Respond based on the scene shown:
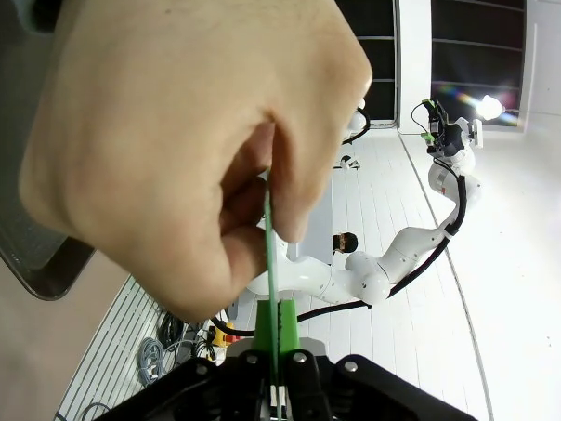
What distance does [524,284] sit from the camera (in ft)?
9.607

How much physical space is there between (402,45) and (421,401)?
6370 millimetres

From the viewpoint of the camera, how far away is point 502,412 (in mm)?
1968

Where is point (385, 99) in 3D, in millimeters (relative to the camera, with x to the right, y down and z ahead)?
(2024, -2125, 5985)

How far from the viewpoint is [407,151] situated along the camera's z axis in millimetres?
5503

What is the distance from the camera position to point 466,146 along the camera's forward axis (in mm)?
802

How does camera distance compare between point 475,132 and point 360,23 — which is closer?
point 475,132

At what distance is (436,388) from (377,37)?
18.218ft

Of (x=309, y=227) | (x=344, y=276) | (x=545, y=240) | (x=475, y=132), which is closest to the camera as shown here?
(x=475, y=132)

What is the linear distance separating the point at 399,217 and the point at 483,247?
3.821 ft

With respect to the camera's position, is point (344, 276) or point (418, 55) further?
point (418, 55)

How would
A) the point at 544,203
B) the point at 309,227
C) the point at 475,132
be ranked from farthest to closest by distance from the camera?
1. the point at 544,203
2. the point at 309,227
3. the point at 475,132

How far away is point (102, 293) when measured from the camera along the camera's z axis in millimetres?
539

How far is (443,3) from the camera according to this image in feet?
15.287

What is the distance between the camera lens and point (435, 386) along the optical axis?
228.4 centimetres

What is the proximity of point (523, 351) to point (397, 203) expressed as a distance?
8.546 feet

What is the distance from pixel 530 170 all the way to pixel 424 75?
8.484 ft

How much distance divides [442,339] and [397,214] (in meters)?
1.953

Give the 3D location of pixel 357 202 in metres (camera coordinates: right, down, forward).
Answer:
(1.059, -0.117, 4.549)

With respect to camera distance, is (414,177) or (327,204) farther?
(414,177)

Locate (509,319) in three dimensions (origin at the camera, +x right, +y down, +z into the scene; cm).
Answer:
(229.2, 107.8, 267.1)

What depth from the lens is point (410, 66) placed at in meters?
5.448

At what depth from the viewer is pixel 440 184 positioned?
908 millimetres
